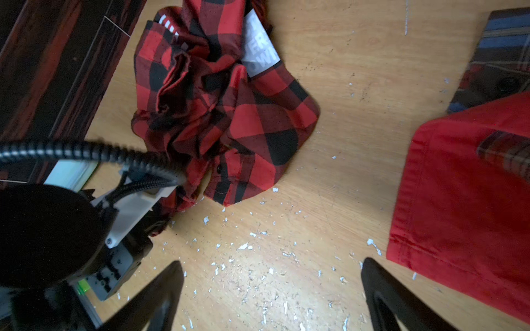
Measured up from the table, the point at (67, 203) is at 168 mm.
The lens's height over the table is 225 mm.
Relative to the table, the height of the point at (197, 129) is 49 mm.
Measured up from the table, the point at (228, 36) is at 59 mm.
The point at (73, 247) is 165 mm above the table.
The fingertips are 130 mm off the table.
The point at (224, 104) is 50 mm above the table.
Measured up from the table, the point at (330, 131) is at 0 mm.
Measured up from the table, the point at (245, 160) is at 18 mm.
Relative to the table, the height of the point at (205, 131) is 43 mm.
